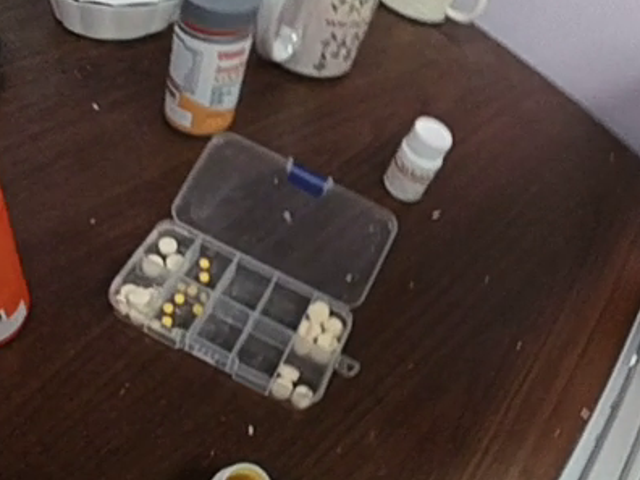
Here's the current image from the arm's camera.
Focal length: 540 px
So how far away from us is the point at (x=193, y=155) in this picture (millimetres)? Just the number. 380
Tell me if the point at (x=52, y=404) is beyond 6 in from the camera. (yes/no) Yes
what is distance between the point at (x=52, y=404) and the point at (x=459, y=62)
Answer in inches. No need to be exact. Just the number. 21
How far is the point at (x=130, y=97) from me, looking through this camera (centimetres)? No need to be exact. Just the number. 40
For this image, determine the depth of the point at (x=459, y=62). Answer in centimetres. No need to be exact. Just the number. 59
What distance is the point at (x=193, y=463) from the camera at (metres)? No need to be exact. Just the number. 0.25
